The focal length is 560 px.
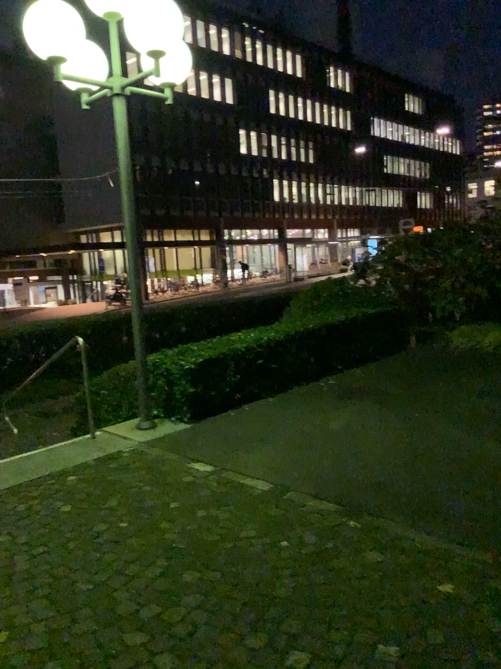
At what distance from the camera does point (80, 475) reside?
4289 millimetres

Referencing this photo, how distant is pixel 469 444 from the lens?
445 cm

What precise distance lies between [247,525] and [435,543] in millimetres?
1054

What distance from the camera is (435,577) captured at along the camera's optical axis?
2.60 metres

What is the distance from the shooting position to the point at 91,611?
2537mm

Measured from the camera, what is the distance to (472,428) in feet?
15.9

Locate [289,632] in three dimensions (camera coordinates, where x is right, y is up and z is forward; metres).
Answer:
(0.17, -1.25, 2.29)

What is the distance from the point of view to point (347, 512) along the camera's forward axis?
3.37m

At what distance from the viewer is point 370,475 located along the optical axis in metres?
3.93

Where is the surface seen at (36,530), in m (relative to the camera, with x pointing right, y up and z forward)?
(-1.31, -1.25, 3.41)

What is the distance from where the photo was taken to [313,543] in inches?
119

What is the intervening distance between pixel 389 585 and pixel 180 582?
993 millimetres

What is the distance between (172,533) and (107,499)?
2.51 feet

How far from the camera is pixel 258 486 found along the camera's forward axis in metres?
3.88

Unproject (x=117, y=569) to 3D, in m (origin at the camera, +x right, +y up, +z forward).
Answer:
(-0.68, -1.25, 2.88)
